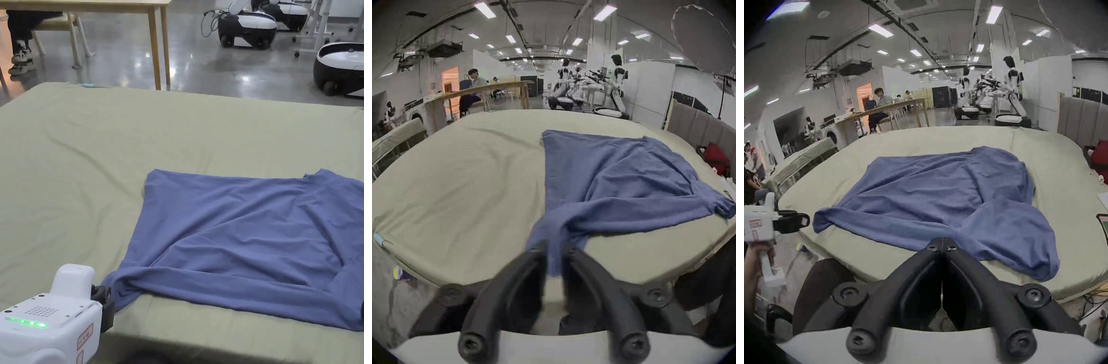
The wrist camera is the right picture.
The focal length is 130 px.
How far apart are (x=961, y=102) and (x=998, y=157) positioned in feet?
11.901

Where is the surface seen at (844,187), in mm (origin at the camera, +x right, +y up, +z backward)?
(-344, -21, -507)

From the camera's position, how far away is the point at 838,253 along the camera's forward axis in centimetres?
25.1

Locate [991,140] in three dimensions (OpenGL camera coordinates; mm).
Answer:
(365, 239, -674)

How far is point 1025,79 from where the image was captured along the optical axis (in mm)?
2104

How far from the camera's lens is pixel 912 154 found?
25.26 inches

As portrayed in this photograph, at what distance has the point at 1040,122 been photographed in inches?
82.56

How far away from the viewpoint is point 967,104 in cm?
347.4

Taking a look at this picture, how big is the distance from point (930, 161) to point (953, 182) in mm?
172

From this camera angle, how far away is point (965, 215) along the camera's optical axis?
0.296m

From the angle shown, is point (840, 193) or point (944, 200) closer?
point (944, 200)

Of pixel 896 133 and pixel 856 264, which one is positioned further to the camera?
pixel 896 133

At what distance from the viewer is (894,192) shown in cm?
39.1

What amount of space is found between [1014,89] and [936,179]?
2.393 metres

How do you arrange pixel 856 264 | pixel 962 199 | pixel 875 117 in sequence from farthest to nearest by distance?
pixel 875 117 → pixel 962 199 → pixel 856 264

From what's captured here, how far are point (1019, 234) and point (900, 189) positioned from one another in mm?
326

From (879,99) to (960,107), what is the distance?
2.185 meters

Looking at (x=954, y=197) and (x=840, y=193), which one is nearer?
(x=954, y=197)

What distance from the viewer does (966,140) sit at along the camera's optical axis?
705 millimetres

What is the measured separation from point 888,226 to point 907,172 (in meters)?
0.238

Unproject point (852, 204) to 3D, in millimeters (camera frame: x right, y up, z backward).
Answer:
(-222, -67, -365)

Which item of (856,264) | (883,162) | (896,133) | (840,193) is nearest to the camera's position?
(856,264)

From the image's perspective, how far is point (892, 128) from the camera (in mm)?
3096
